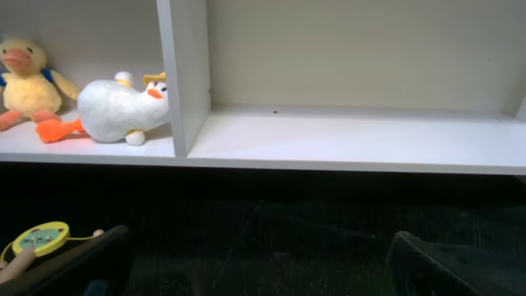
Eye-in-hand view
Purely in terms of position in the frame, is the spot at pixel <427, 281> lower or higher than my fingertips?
Lower.
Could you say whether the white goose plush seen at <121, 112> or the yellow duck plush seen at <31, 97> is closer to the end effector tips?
The white goose plush.
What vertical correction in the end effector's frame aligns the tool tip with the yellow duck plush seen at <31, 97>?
3.7 cm down.
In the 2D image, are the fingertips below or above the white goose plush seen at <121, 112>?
Below.
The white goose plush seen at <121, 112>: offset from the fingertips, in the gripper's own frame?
17.1 cm left; 3.7 cm down; 22.5 cm forward.
